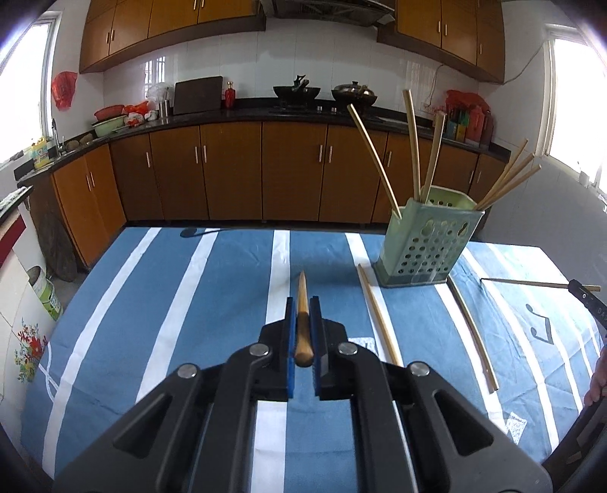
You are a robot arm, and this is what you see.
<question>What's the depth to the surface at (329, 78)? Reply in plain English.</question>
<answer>Estimated at 1.44 metres.</answer>
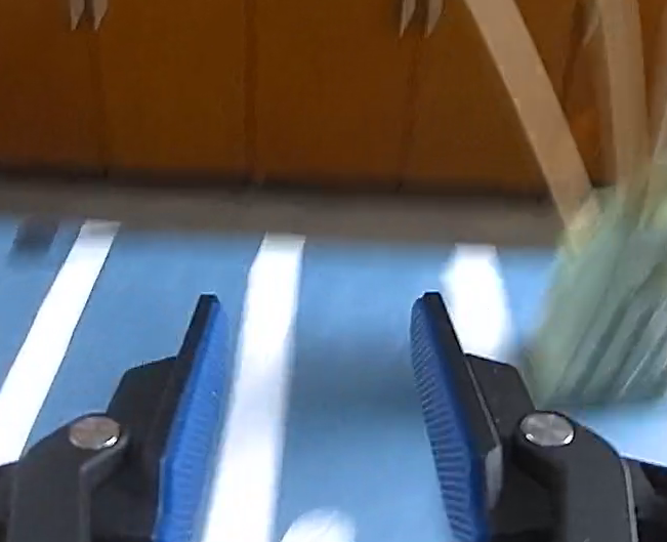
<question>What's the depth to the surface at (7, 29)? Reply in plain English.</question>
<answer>Estimated at 1.28 metres.</answer>
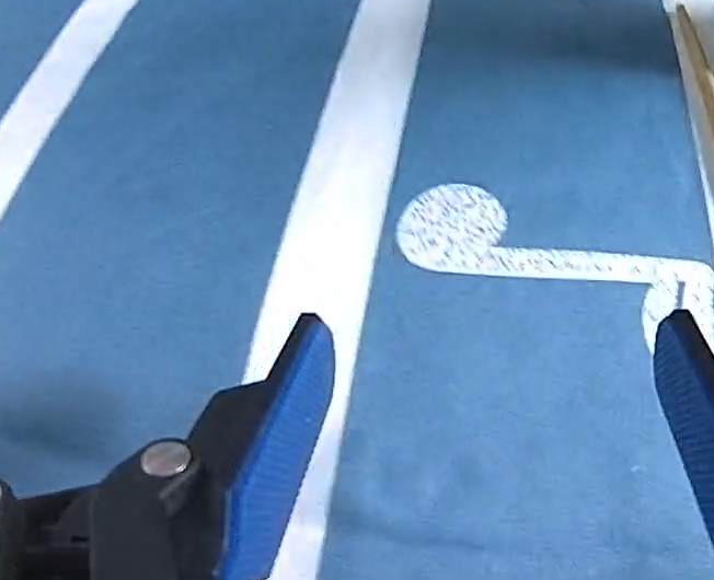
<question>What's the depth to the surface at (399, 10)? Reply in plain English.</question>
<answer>Estimated at 0.25 metres.</answer>
